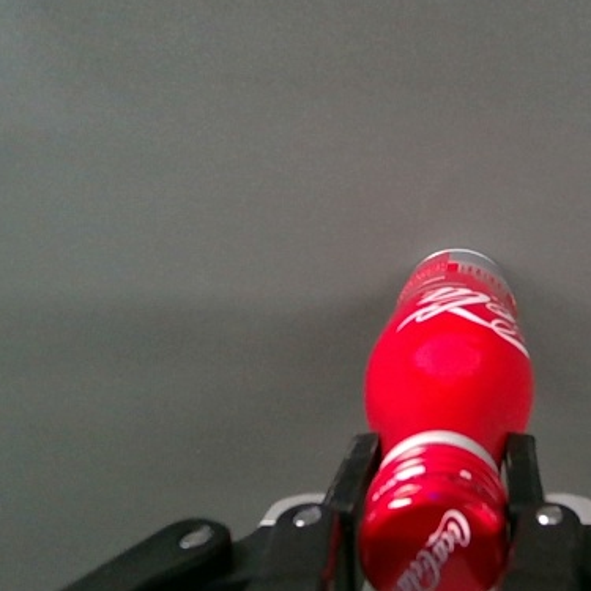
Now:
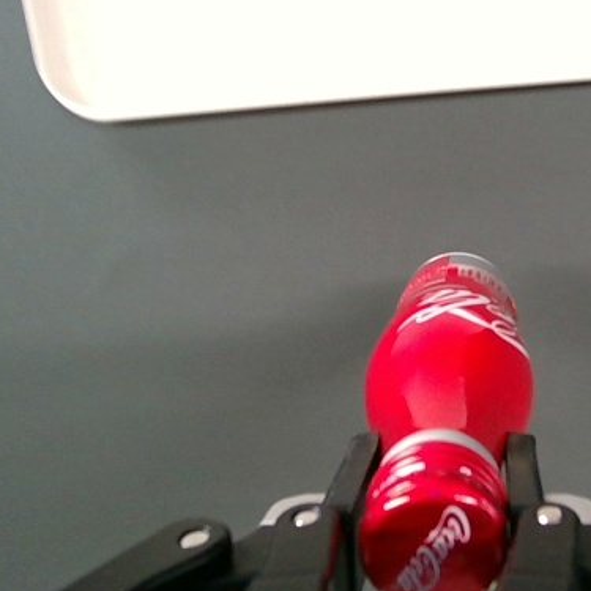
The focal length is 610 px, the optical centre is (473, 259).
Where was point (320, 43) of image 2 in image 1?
out of view
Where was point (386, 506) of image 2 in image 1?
moved
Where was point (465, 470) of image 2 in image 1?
moved
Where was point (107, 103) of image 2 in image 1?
out of view
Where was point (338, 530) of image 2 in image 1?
on the gripper
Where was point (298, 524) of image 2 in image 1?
on the gripper
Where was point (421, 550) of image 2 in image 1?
moved
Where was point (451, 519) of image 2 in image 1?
moved
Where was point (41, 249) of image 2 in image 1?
out of view
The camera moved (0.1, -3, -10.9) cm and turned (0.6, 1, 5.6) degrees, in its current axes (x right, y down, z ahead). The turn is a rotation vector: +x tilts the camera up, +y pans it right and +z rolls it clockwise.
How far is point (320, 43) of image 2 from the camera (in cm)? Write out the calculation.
Match in image 1: out of view, so can't triangulate
Depth ≈ 35.8 cm
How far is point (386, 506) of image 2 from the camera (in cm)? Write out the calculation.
Match in image 1: it moved, so can't triangulate
Depth ≈ 11.3 cm
